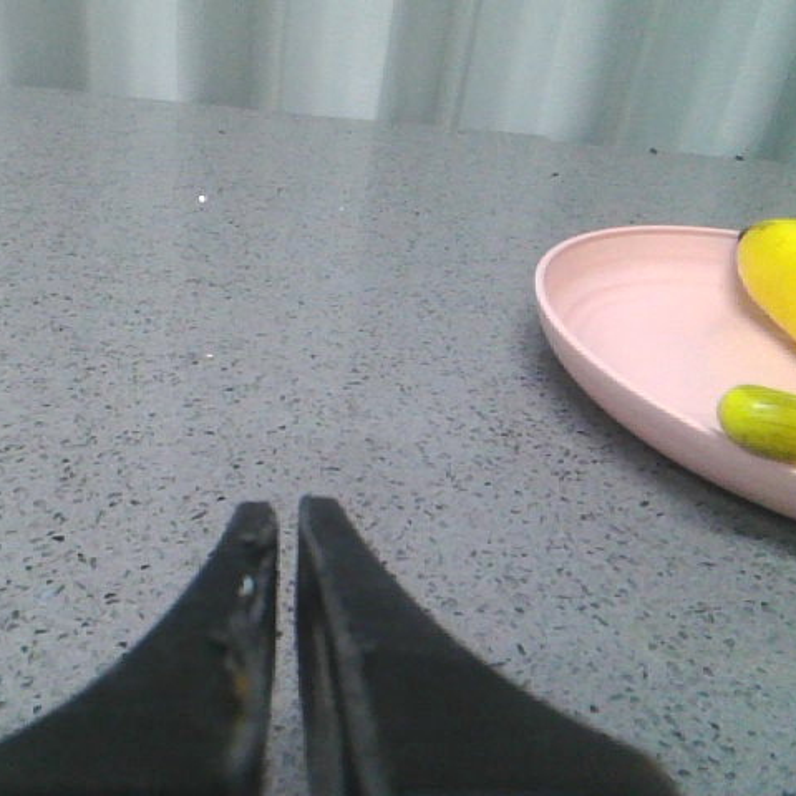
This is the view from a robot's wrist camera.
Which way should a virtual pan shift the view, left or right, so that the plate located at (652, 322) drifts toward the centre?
right
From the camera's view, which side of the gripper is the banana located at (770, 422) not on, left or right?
left
